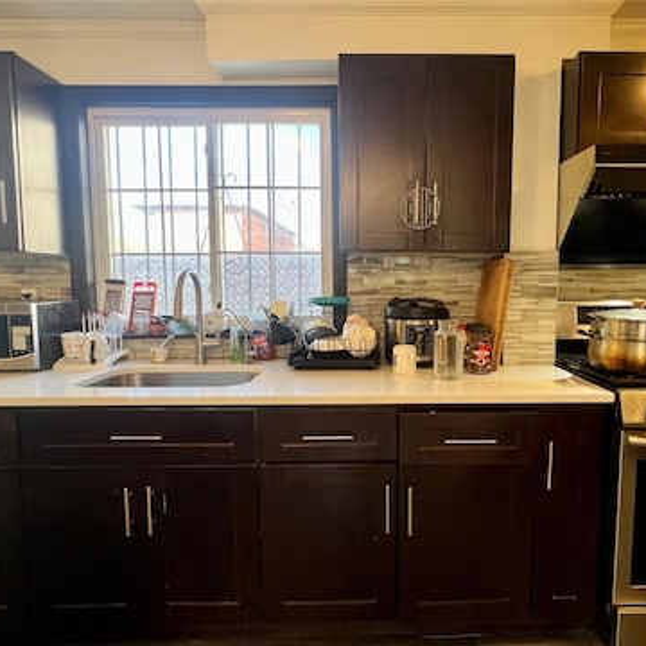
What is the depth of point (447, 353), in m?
2.033
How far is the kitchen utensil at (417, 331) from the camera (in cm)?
224.0
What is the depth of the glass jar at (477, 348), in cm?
214.6
